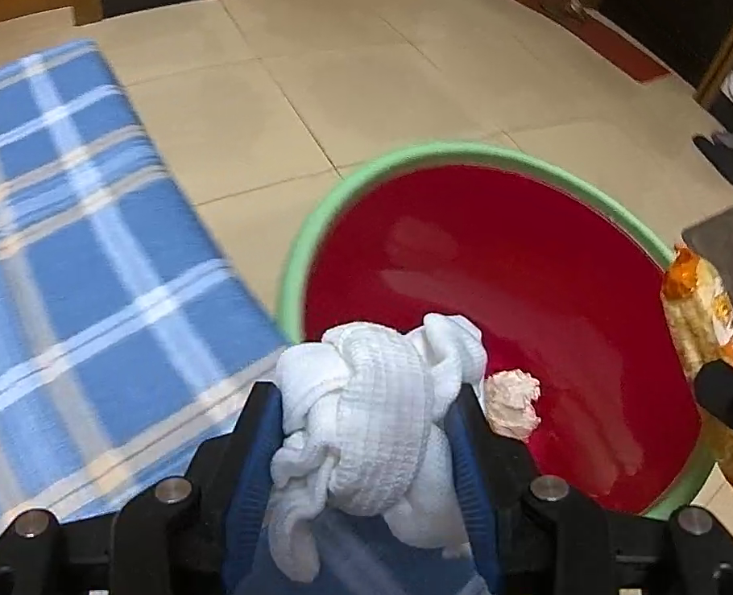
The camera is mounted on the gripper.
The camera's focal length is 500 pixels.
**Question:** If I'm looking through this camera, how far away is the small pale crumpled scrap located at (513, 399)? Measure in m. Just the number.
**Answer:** 0.412

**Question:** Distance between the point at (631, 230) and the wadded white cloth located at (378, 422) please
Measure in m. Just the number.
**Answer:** 0.254

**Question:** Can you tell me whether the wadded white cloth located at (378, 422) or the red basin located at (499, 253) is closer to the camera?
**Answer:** wadded white cloth

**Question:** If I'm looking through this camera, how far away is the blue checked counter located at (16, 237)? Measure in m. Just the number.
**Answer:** 0.180

